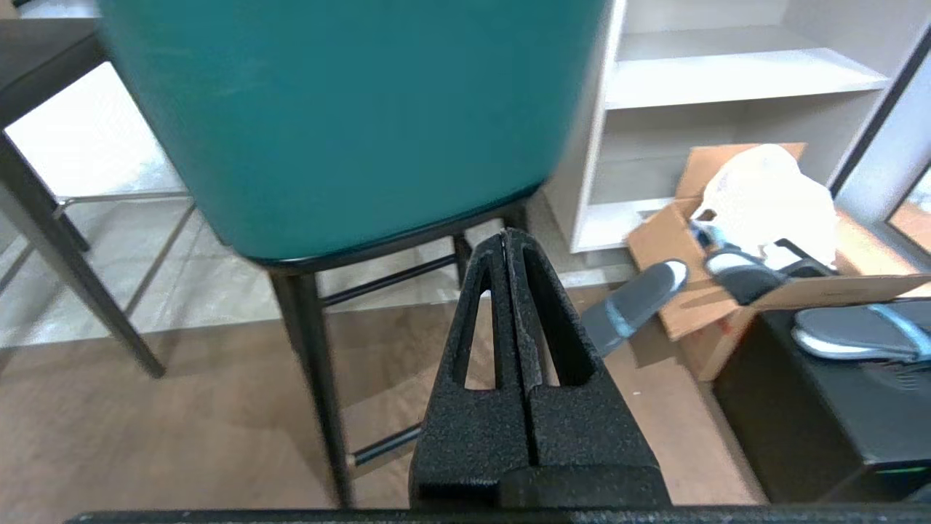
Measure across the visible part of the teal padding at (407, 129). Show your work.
Real size ≈ 34.5 cm
Edges: (153, 129), (568, 129)
Size in pixels = 568 − 153 = 415 px
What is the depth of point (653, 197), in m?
1.22
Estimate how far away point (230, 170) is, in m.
0.33
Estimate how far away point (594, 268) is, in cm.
119.9
